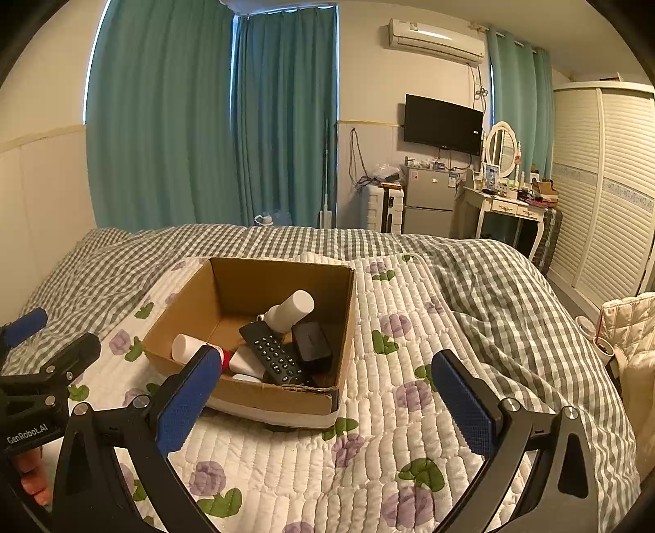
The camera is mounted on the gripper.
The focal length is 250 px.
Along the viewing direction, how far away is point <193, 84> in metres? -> 1.154 m
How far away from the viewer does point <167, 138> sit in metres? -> 1.087 m
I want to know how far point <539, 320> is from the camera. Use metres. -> 0.242 m
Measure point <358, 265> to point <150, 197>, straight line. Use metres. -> 1.247 m
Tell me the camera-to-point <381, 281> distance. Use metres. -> 0.453 m
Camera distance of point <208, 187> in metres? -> 1.661 m
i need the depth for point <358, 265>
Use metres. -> 0.513 m
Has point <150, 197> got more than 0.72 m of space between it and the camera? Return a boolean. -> true
